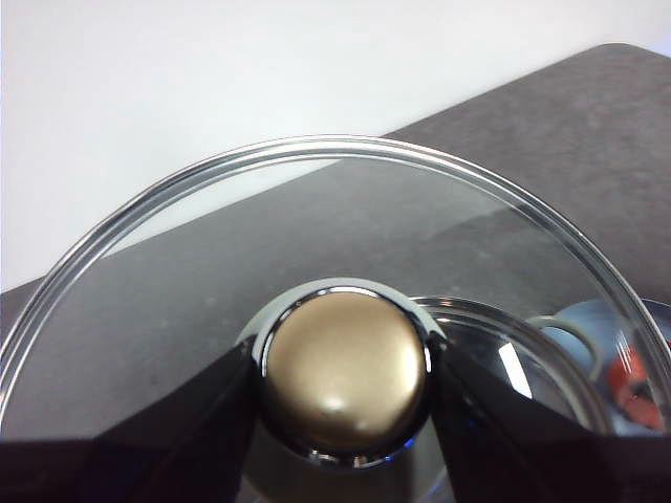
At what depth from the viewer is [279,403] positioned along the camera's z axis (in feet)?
0.34

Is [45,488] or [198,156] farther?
[198,156]

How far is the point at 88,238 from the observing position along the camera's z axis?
0.472 feet

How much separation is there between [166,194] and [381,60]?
0.72 metres

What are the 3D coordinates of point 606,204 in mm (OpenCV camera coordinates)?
(370, -66, 673)

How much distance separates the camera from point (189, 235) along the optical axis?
0.76 metres

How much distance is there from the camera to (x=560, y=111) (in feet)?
2.85

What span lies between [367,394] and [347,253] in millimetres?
573

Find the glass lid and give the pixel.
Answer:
[315,209]

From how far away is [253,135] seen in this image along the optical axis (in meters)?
0.76

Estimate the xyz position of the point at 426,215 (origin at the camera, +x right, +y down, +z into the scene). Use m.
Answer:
(0.123, -0.055, 0.707)

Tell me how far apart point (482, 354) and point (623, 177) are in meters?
0.50

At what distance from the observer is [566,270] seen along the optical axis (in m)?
0.59

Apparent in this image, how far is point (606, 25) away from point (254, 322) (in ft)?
3.81

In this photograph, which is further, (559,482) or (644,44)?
(644,44)

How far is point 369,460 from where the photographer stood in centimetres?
10.0

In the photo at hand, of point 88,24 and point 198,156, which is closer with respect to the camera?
point 88,24

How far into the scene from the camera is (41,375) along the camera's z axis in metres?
0.60

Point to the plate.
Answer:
(598, 314)
